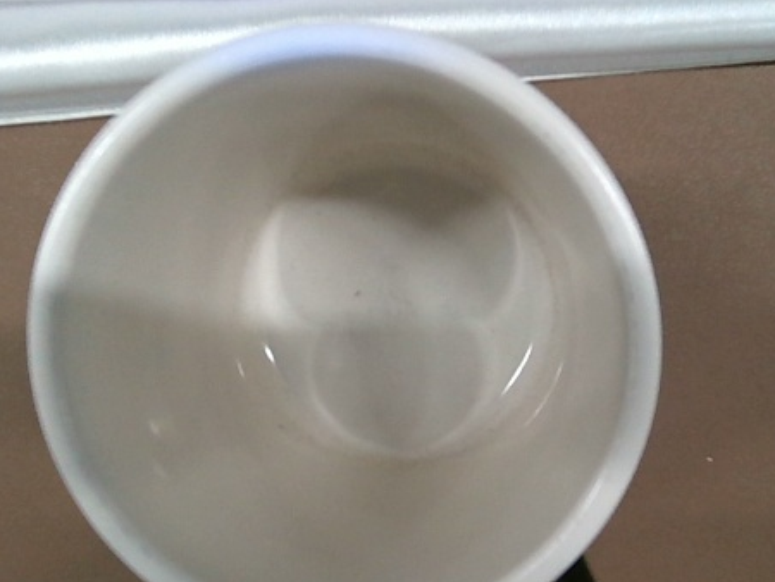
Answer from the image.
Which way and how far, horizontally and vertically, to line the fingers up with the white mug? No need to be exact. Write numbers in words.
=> One centimetre left, six centimetres up.
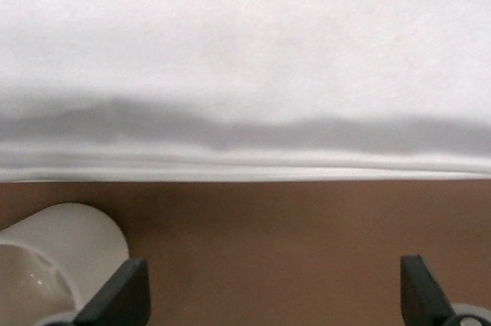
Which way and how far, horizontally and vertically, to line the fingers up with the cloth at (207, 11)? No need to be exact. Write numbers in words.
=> Six centimetres left, eleven centimetres up.
